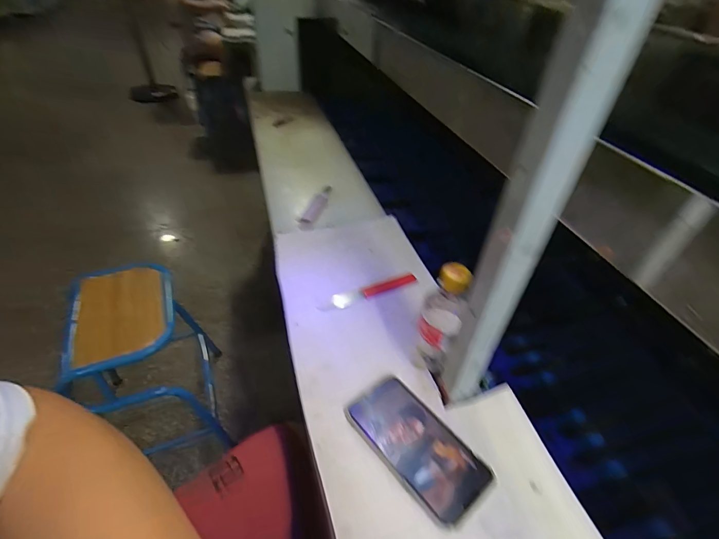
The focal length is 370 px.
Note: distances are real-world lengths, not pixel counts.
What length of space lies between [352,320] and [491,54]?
1.377 m

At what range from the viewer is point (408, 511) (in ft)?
1.198

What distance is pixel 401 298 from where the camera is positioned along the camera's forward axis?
58.6 centimetres

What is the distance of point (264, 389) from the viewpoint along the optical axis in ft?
4.072

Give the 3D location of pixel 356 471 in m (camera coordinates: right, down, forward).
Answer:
(-0.003, 0.211, 0.389)

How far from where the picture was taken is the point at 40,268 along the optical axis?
4.803 feet

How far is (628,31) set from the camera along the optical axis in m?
0.200

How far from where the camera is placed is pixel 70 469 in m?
0.265

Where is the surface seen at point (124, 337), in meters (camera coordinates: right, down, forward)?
(-0.656, 0.190, 1.040)

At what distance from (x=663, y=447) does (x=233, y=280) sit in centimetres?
159.5

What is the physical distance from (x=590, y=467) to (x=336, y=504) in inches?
13.74

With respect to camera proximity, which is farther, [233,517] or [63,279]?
[63,279]

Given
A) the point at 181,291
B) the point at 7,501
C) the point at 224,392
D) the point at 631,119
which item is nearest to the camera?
the point at 7,501

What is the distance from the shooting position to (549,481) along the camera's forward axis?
1.305ft

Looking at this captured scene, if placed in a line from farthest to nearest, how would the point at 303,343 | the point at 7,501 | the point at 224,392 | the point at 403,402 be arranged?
the point at 224,392 → the point at 303,343 → the point at 403,402 → the point at 7,501

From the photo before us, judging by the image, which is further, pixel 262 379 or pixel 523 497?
pixel 262 379

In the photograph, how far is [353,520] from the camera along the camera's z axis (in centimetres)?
36.1

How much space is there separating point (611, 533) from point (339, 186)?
763mm

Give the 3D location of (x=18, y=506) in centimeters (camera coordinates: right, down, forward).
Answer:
(-22.7, 15.8, 24.8)

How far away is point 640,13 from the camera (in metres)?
0.194

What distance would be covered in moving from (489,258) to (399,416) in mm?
222

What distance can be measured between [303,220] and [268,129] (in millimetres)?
484

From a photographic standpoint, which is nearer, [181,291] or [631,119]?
[631,119]
